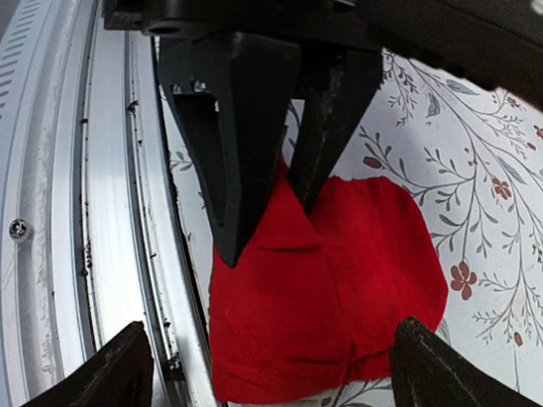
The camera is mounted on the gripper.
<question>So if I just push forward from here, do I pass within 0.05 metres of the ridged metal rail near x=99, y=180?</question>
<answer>nope</answer>
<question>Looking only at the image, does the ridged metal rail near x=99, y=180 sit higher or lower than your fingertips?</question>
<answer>In the image, the ridged metal rail near x=99, y=180 appears higher than the fingertips.</answer>
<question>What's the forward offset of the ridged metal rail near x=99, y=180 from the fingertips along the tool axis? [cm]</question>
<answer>7.1 centimetres ahead.</answer>
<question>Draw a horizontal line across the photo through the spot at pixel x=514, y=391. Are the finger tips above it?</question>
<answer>Yep.</answer>
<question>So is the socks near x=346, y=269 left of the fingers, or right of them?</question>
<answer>That's right.</answer>
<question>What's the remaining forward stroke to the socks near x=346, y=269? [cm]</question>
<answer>Roughly 3.8 centimetres.</answer>
